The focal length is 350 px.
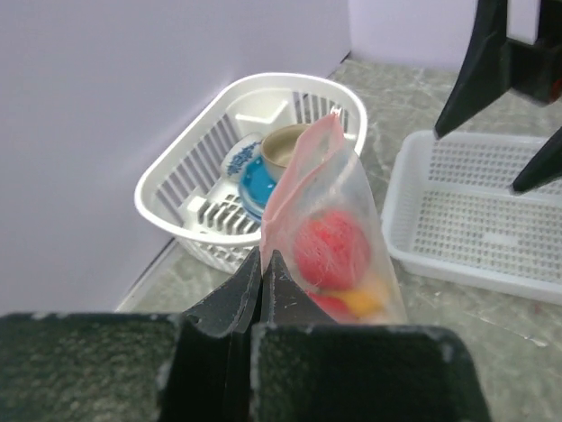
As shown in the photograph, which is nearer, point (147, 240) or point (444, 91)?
point (147, 240)

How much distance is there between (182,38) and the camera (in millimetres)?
594

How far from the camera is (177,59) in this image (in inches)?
23.65

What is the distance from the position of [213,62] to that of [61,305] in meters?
0.495

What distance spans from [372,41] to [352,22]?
0.251 ft

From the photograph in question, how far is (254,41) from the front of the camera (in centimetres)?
72.8

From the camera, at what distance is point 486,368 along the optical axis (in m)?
0.458

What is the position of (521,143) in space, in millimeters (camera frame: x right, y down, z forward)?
(378, -105, 548)

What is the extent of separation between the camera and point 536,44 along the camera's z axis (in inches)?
10.68

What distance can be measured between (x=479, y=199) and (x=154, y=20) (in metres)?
0.618

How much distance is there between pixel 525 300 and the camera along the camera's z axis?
1.644 feet

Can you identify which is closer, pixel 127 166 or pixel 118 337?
pixel 118 337

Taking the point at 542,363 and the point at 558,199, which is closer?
the point at 542,363

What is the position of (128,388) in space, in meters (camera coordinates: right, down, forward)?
(-0.013, 0.015, 0.030)

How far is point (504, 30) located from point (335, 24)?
0.740 m

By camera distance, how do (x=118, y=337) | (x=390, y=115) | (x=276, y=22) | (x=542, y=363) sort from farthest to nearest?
(x=390, y=115) → (x=276, y=22) → (x=542, y=363) → (x=118, y=337)

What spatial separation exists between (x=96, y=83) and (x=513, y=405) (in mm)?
699

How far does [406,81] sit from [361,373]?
3.174ft

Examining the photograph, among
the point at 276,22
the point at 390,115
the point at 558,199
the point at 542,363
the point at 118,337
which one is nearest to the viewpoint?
the point at 118,337

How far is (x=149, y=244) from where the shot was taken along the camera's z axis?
2.206 feet

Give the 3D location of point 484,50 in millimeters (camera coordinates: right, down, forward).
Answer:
(165, -130, 282)

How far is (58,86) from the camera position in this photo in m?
0.462

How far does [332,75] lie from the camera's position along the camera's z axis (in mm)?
972
